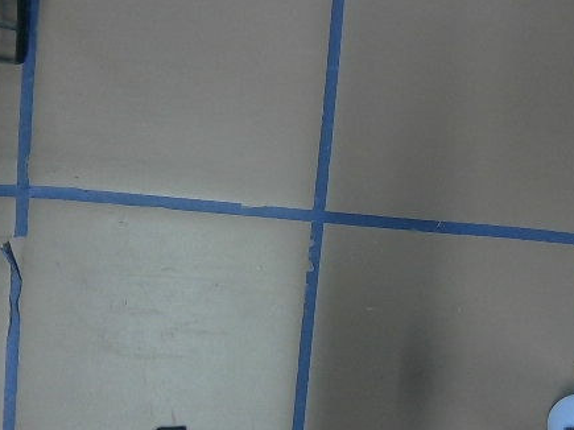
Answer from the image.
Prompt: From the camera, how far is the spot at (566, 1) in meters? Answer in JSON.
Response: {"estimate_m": 0.488}

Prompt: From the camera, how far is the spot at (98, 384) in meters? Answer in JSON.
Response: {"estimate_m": 0.521}

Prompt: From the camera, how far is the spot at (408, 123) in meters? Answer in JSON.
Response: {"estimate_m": 0.499}

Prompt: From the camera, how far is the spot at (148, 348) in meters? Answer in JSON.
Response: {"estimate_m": 0.518}

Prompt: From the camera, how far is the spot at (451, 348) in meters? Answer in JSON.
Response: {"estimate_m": 0.512}

